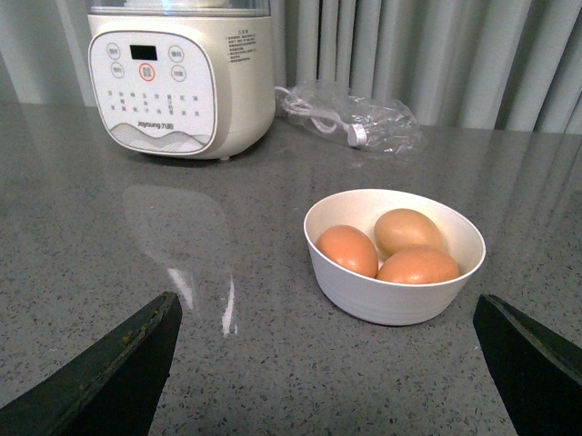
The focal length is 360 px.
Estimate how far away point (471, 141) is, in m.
0.57
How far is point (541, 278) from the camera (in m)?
0.28
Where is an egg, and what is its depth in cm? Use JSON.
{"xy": [344, 244], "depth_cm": 23.7}
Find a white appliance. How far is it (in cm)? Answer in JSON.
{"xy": [180, 68], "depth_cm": 37.3}
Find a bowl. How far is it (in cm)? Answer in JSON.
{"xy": [378, 302], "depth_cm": 20.8}
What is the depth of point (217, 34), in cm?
37.0
